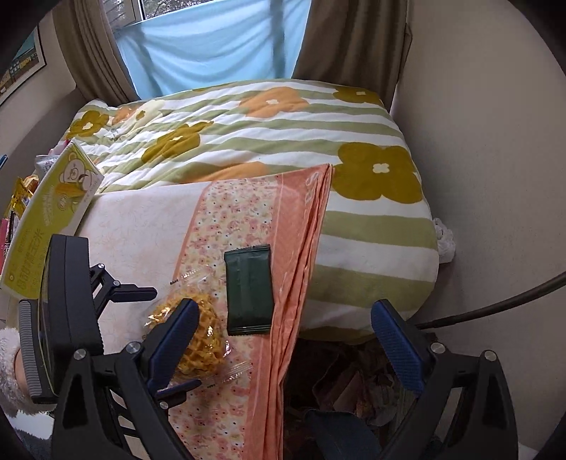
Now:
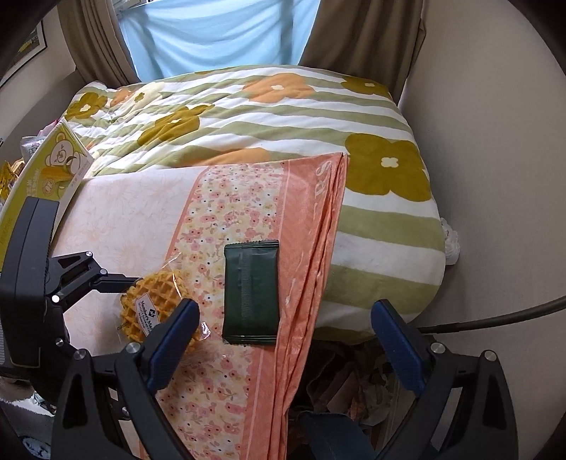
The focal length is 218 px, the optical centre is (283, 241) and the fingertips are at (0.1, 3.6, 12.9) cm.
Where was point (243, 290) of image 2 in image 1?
[242, 287]
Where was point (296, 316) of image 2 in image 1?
[288, 301]
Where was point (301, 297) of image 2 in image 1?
[291, 286]
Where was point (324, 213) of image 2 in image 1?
[311, 218]
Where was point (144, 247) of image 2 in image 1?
[158, 254]
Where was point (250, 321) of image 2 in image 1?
[249, 313]
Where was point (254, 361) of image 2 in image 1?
[256, 347]
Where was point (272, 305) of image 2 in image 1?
[267, 298]
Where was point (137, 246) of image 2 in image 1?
[151, 253]
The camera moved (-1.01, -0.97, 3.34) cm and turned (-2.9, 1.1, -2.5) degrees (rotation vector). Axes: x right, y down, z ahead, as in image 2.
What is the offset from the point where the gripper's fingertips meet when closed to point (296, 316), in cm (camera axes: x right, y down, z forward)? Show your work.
Match in image 1: (288, 301)
Lens distortion: small
With the camera's turn undone = (288, 301) rotated by (2.9, -1.1, 2.5) degrees = (281, 289)
Shift in y = 289 − 316 = -27 px
Pixels from centre = 289 − 241 = 48 px
Depth = (focal length × move down − pixels from centre × move ahead) / shift = (218 × (-0.97) − 48 × 3.34) / (-27) = (-211.46 − 160.32) / (-27) = -371.78 / (-27) = 13.8 cm
Right of the camera ≈ 0.8 cm
Down from the camera ≈ 4.9 cm
From the fingertips = (right, down, depth) − fingertips = (0.8, 4.9, 13.8) − (0.1, 3.6, 12.9) = (0.7, 1.3, 0.9) cm
Between the fingers? maybe
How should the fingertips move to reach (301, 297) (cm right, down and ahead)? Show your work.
Match in image 1: (291, 286)
Lens distortion: too large to triangulate
Depth by eye ≈ 14.4 cm
Right of the camera = (x − centre x) × depth / focal length = (301 − 283) × 14.4 / 218 = 1.2 cm
Down from the camera = (y − centre y) × depth / focal length = (297 − 241) × 14.4 / 218 = 3.7 cm
From the fingertips = (right, down, depth) − fingertips = (1.2, 3.7, 14.4) − (0.1, 3.6, 12.9) = (1.1, 0.1, 1.5) cm
Between the fingers? maybe
